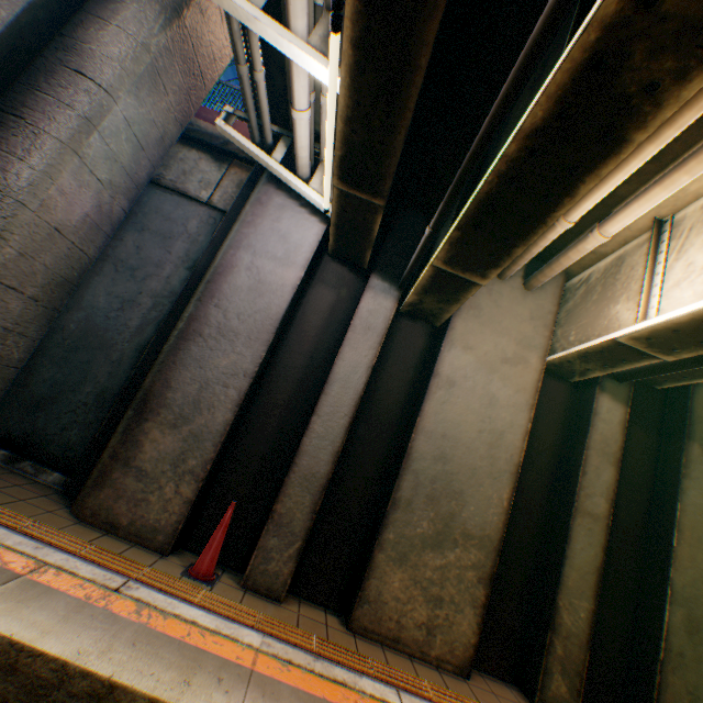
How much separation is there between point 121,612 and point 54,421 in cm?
349

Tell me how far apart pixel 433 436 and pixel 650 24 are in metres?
4.14

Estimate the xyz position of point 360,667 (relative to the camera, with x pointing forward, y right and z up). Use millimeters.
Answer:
(3428, 91, -3080)

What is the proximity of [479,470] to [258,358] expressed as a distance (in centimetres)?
334

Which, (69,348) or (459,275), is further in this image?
(69,348)

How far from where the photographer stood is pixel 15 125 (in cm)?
364

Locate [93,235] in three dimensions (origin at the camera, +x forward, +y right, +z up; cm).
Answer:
(453, -332, 149)

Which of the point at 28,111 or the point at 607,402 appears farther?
the point at 607,402

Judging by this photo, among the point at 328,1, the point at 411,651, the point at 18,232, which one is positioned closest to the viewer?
the point at 328,1

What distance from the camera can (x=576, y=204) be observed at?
383 centimetres

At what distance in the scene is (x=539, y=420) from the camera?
17.6ft

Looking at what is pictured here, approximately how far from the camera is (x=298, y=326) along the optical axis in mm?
5332

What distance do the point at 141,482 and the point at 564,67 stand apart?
17.7ft

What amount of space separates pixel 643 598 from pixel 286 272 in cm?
672

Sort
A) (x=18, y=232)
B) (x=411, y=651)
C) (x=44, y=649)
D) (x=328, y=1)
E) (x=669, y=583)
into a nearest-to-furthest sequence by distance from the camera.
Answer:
1. (x=44, y=649)
2. (x=328, y=1)
3. (x=18, y=232)
4. (x=411, y=651)
5. (x=669, y=583)

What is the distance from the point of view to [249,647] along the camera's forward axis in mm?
3100

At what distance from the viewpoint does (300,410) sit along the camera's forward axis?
503 centimetres

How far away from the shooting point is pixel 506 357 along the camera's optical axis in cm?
518

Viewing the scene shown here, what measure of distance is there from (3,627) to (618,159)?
4.99 metres

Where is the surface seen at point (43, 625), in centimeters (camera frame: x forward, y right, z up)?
(244, -214, -190)

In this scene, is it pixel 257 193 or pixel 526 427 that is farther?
pixel 257 193

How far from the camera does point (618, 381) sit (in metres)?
5.21

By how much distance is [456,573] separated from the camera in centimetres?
438
